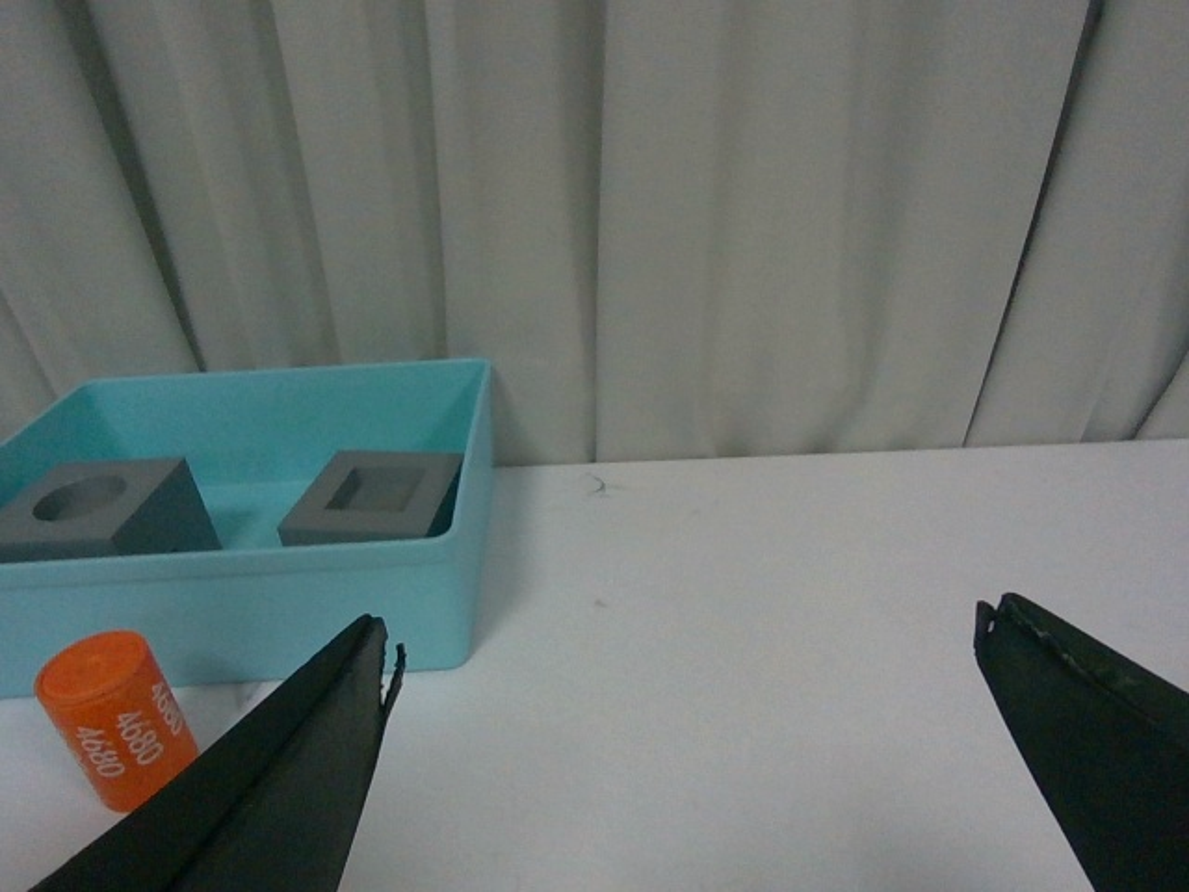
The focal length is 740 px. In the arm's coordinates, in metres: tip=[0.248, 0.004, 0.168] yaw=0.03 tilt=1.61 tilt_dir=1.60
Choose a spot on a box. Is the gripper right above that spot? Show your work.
Box: at (242, 612)
Spot straight below the gripper: below the image
Offset right in the image: about -0.206 m
Offset up in the image: about 0.231 m
Image right, in the arm's axes = (cos(yaw), sin(yaw)) = (cos(0.03), sin(0.03)) = (1.000, 0.030)
Image up, in the arm's axes = (-sin(yaw), cos(yaw)) = (-0.030, 1.000)
Move = offset right * image right + offset up * image up = -0.206 * (1.000, 0.030) + 0.231 * (-0.030, 1.000) = (-0.213, 0.225) m
Goal = tip + move = (0.248, 0.004) + (-0.213, 0.225) = (0.035, 0.229) m
Length of the move = sqrt((-0.213)^2 + 0.225^2) = 0.310 m
Lined up (within 0.02 m)? 0.310 >= 0.02, so no
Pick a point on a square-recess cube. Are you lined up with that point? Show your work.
Square-recess cube: at (368, 497)
Spot straight below the gripper: below the image
Offset right in the image: about -0.159 m
Offset up in the image: about 0.322 m
Image right, in the arm's axes = (cos(yaw), sin(yaw)) = (cos(0.03), sin(0.03)) = (1.000, 0.030)
Image up, in the arm's axes = (-sin(yaw), cos(yaw)) = (-0.030, 1.000)
Move = offset right * image right + offset up * image up = -0.159 * (1.000, 0.030) + 0.322 * (-0.030, 1.000) = (-0.169, 0.317) m
Goal = tip + move = (0.248, 0.004) + (-0.169, 0.317) = (0.079, 0.321) m
Length of the move = sqrt((-0.169)^2 + 0.317^2) = 0.359 m
Lined up (within 0.02 m)? 0.359 >= 0.02, so no
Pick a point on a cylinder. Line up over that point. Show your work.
Cylinder: at (104, 695)
Spot straight below the gripper: below the image
Offset right in the image: about -0.233 m
Offset up in the image: about 0.159 m
Image right, in the arm's axes = (cos(yaw), sin(yaw)) = (cos(0.03), sin(0.03)) = (1.000, 0.030)
Image up, in the arm's axes = (-sin(yaw), cos(yaw)) = (-0.030, 1.000)
Move = offset right * image right + offset up * image up = -0.233 * (1.000, 0.030) + 0.159 * (-0.030, 1.000) = (-0.238, 0.152) m
Goal = tip + move = (0.248, 0.004) + (-0.238, 0.152) = (0.010, 0.156) m
Length of the move = sqrt((-0.238)^2 + 0.152^2) = 0.282 m
Lined up to begin with (within 0.02 m)? 0.282 >= 0.02, so no
